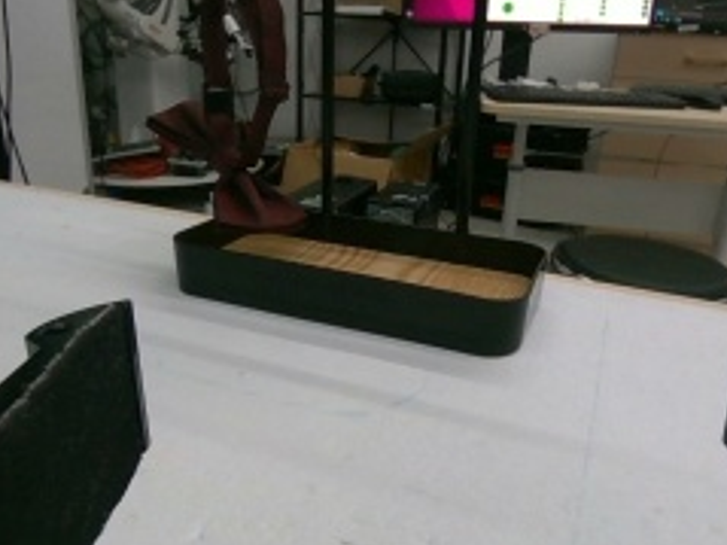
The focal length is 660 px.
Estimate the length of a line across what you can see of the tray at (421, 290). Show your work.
Actual size ≈ 18.9 cm
Opposite edges: (179, 252), (534, 303)
Size in the image = √((534 - 179)² + (303 - 252)²) = 359 px
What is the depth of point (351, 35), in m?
3.085
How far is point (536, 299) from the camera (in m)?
0.346
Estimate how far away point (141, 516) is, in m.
0.206
